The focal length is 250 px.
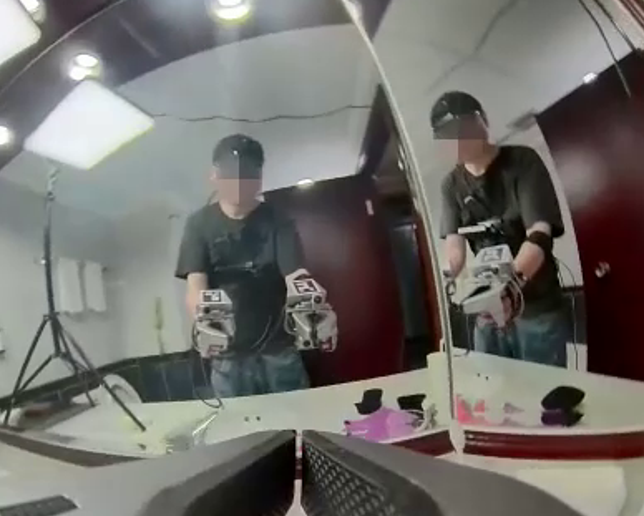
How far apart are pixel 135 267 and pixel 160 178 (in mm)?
711

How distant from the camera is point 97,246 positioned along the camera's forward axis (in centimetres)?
149.7

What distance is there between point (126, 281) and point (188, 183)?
2.971 ft

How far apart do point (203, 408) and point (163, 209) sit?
167.7 centimetres

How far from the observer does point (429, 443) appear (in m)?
0.244

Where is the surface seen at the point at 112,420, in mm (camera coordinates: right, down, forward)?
(-772, 569, 611)

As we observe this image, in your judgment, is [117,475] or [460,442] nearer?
[117,475]

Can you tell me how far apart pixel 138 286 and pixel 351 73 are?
6.416ft

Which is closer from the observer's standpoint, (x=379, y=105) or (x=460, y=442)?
(x=460, y=442)

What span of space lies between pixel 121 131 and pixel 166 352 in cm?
153.2

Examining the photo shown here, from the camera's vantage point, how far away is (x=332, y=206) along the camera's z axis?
1.581 m

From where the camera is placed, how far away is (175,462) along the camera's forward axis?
0.178ft

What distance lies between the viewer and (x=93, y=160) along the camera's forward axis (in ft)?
2.434

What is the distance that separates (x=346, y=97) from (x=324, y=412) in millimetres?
1474

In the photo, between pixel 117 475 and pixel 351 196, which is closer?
pixel 117 475

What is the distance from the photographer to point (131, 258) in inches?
65.42

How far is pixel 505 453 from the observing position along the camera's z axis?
7.90 inches

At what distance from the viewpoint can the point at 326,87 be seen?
119.6cm

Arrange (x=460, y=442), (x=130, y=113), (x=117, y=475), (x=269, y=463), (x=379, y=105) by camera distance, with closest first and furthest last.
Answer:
(x=117, y=475) < (x=269, y=463) < (x=460, y=442) < (x=130, y=113) < (x=379, y=105)

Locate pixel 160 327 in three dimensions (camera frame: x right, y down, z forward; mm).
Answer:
(-1216, 492, 1605)

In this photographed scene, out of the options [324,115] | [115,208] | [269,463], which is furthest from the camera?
[115,208]

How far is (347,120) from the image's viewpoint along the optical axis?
4.852 ft

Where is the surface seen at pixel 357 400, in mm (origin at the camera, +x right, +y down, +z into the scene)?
(112, 417, 660)
